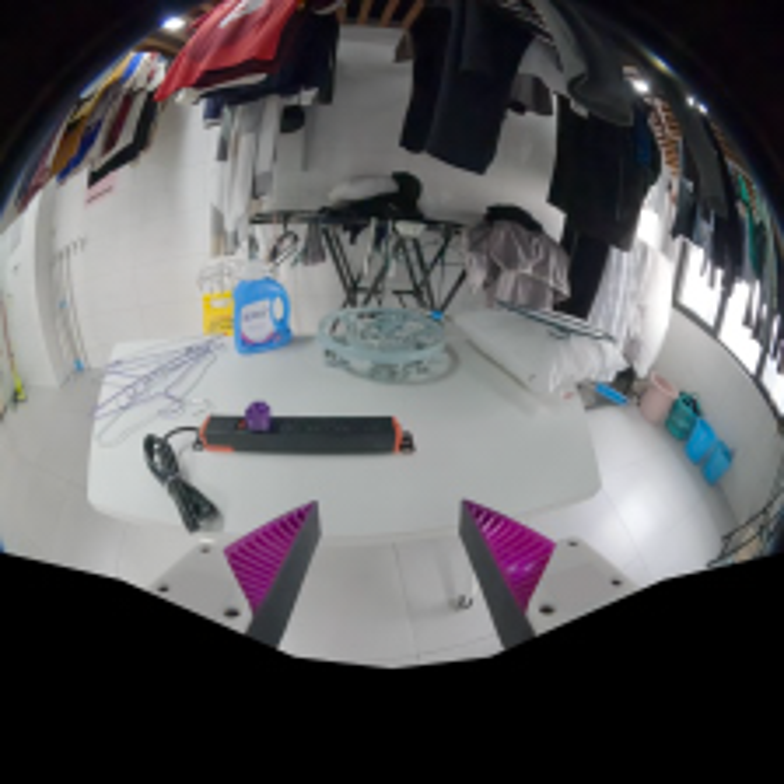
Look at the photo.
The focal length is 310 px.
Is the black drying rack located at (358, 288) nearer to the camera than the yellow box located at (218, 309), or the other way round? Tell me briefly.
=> the yellow box
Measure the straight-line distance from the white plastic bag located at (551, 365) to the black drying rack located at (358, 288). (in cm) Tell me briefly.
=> About 136.5 cm.
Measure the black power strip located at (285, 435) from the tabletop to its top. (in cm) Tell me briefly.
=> It's 4.2 cm tall.
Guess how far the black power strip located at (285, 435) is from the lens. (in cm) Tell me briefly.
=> Its depth is about 43.8 cm.
